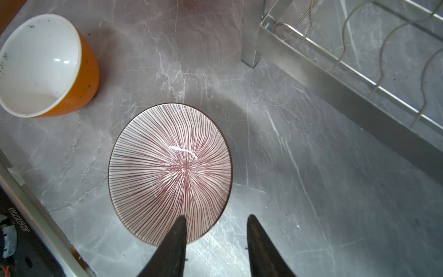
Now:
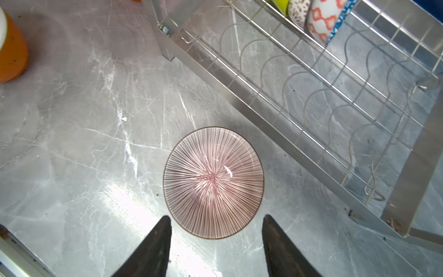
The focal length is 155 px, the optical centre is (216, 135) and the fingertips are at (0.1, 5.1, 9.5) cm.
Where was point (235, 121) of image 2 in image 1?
[353, 150]
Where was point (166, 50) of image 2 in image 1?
[253, 53]
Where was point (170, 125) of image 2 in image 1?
[258, 154]
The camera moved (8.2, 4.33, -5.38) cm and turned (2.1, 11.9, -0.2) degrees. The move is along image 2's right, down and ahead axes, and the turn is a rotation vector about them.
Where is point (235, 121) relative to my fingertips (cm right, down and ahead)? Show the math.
Same point in image 1: (353, 150)
Lens distortion: small
With the camera's turn undone = (353, 150) rotated by (-2.1, -11.9, 0.2) degrees = (304, 154)
Shift in x = 304 - 235 = 69 px
Pixels from centre = 304 - 216 = 88 px
Depth = (focal length * move right - pixels from centre * move ahead) / shift = (155 * 8.2 - 88 * (-5.38)) / 69 = (1271 - (-473.44)) / 69 = 1744.44 / 69 = 25.3 cm
Right of the camera: about 3.0 cm
Down from the camera: about -2.1 cm
From the fingertips = (right, down, depth) - fingertips = (3.0, -2.1, 25.3) - (0.1, 5.1, 9.5) = (2.9, -7.2, 15.8) cm
Would the fingertips close on that exact spot? no
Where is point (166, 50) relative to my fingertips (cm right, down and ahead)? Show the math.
Same point in image 1: (253, 53)
Lens distortion: small
With the camera's turn undone = (253, 53) rotated by (-2.1, -11.9, 0.2) degrees = (220, 62)
Shift in x = 220 - 166 = 54 px
Pixels from centre = 220 - 216 = 4 px
Depth = (focal length * move right - pixels from centre * move ahead) / shift = (155 * 8.2 - 4 * (-5.38)) / 54 = (1271 - (-21.52)) / 54 = 1292.52 / 54 = 23.9 cm
Right of the camera: about -7.8 cm
Down from the camera: about -12.1 cm
From the fingertips = (right, down, depth) - fingertips = (-7.8, -12.1, 23.9) - (0.1, 5.1, 9.5) = (-7.9, -17.2, 14.4) cm
Would the fingertips close on that exact spot? no
